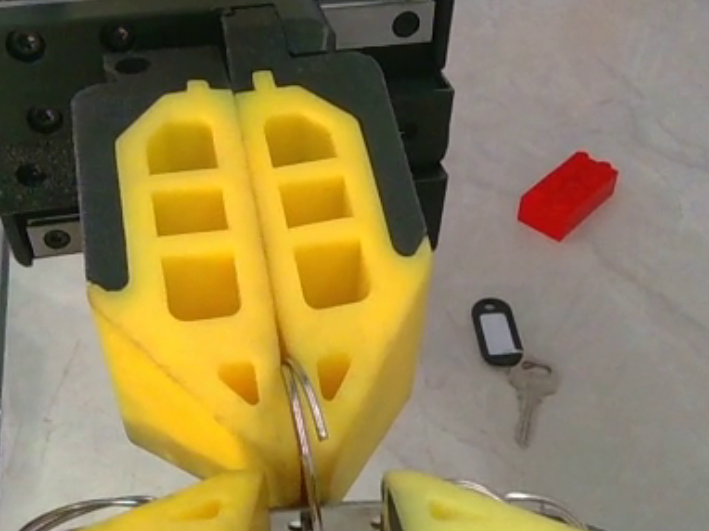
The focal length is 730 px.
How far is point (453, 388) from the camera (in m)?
0.38
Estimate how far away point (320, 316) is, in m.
0.10
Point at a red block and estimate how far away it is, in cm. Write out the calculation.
Pixel: (568, 194)
Opposite edges: (548, 173), (587, 216)
Size in the image = sqrt((587 - 548)^2 + (216 - 173)^2) = 58 px
True size: about 3.6 cm
Depth = focal length * true size / size in the image = 730 * 3.6 / 58 = 45.3 cm
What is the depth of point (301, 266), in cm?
10.7
